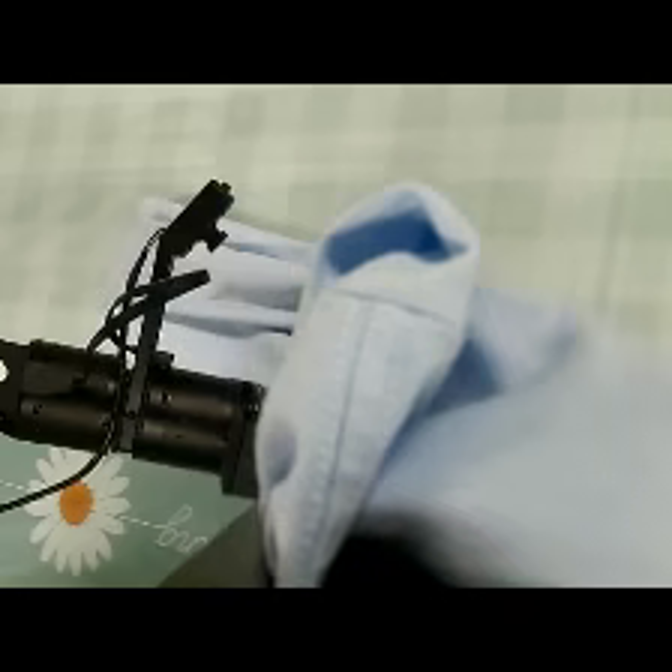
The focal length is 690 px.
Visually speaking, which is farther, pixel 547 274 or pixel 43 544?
pixel 43 544

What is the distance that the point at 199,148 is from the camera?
58.7cm

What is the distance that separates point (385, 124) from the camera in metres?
0.51

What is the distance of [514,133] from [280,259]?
18.4cm

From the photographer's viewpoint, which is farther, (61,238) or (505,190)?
(61,238)

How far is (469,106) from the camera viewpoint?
0.48 metres

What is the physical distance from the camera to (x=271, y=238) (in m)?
0.53

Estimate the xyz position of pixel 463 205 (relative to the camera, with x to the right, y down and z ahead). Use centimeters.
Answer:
(11.8, -11.5, 47.2)

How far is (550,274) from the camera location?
44.0cm

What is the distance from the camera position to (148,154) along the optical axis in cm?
61.4

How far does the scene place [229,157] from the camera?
57.1 centimetres

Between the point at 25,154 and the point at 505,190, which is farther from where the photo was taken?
the point at 25,154

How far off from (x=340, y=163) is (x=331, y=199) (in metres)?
0.03

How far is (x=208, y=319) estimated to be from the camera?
0.53 meters

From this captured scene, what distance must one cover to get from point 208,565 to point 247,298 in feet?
1.26

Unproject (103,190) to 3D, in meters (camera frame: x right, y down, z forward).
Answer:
(-0.173, -0.169, 0.634)

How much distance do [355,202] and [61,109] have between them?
1.122 feet

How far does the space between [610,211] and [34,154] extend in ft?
1.75

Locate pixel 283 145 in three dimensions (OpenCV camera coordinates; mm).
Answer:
(-7, -181, 547)

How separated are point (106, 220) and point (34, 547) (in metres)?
0.30

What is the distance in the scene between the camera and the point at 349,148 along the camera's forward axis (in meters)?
0.52
